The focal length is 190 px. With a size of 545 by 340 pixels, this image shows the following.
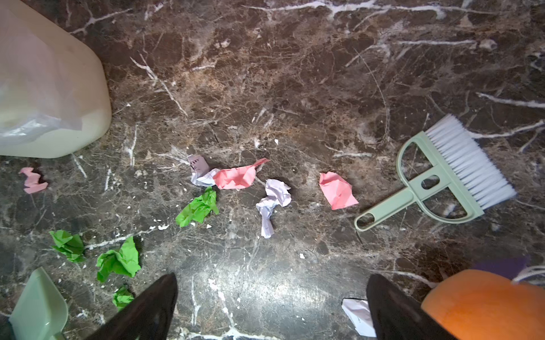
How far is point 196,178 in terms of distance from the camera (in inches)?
10.89

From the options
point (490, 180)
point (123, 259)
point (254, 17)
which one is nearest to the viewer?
point (490, 180)

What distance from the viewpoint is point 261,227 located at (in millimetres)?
266

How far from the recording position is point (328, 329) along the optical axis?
0.831 ft

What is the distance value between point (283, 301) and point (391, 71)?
1.071ft

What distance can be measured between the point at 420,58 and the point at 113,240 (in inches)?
21.54

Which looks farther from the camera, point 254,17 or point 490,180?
point 254,17

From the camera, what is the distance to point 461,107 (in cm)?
23.2

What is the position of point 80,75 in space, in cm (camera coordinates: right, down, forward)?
(-30.9, -15.5, 31.1)

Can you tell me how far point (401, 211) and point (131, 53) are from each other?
20.16 inches

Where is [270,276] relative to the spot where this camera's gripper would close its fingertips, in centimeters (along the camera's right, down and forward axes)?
(0.1, 8.5, 18.1)

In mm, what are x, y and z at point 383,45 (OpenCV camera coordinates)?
(151, -165, 256)

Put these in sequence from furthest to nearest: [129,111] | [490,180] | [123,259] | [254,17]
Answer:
[129,111] → [123,259] → [254,17] → [490,180]

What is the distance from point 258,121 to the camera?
29.2 centimetres

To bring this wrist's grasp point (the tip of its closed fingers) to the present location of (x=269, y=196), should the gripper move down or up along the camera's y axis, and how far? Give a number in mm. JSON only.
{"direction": "up", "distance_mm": 24}

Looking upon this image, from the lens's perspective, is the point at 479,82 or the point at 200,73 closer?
the point at 479,82

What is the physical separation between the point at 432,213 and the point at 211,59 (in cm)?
37.9

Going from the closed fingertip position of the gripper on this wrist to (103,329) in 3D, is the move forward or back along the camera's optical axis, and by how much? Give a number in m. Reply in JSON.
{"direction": "back", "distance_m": 0.031}

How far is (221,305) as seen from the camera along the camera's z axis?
0.955 feet

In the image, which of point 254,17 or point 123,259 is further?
point 123,259

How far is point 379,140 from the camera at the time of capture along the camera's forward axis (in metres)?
0.251

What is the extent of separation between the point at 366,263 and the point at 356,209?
66 mm

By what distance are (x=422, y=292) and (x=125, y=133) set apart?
0.512 metres

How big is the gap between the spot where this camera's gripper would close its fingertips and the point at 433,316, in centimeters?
18.5

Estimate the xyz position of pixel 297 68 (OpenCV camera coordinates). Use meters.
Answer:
(0.039, -0.149, 0.282)

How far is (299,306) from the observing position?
0.264 metres

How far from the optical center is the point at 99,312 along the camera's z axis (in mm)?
347
